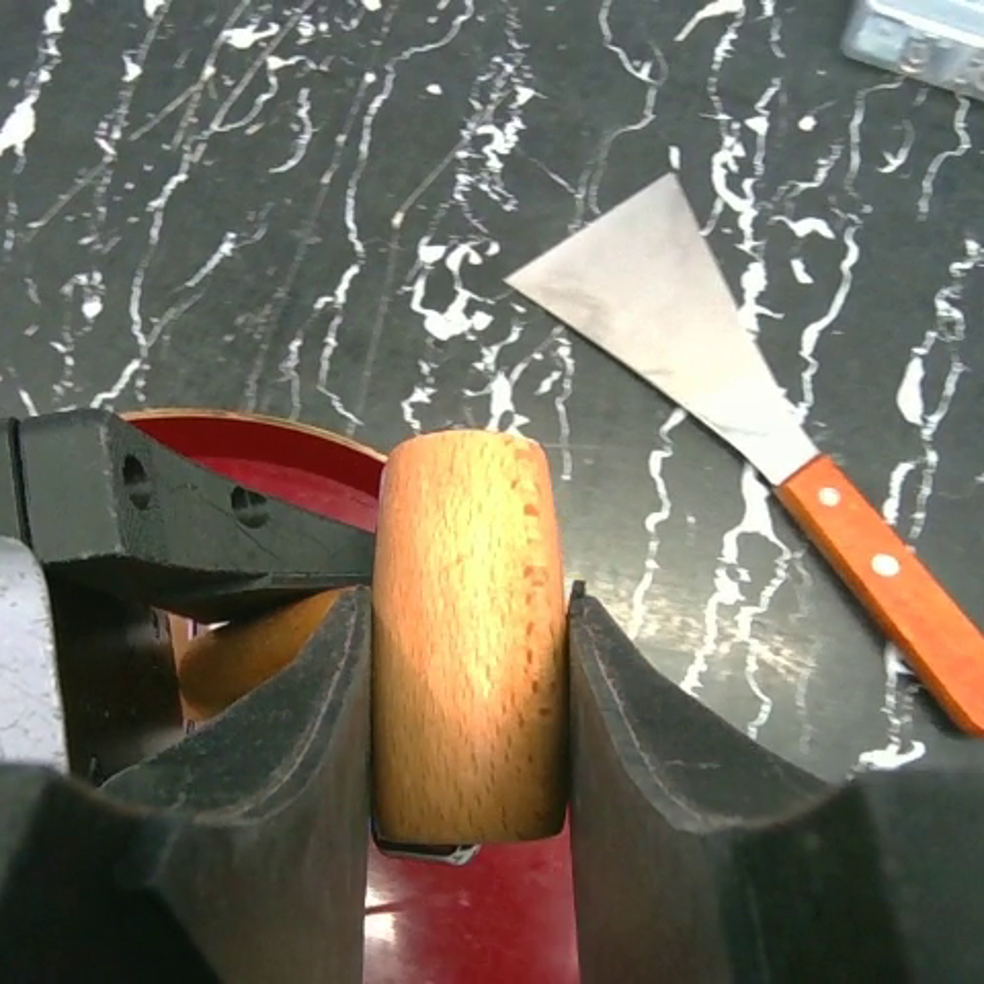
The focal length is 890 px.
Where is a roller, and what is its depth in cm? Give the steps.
Pixel: (466, 562)
Edge pixels: (469, 431), (469, 843)
Apparent size = 843 − 431 = 412 px
Real size ≈ 5.9 cm
Distance = focal length × real size / apparent size = 890 × 5.9 / 412 = 12.7 cm
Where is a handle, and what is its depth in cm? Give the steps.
Pixel: (962, 667)
Edge pixels: (880, 624), (933, 580)
Apparent size = √((933 − 880)² + (624 − 580)²) = 69 px
Real size ≈ 2.5 cm
Distance = focal length × real size / apparent size = 890 × 2.5 / 69 = 32.2 cm
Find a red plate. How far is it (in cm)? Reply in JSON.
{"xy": [466, 923], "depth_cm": 29.4}
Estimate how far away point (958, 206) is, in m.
0.36
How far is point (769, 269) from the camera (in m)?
0.35
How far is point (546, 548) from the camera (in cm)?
13.6
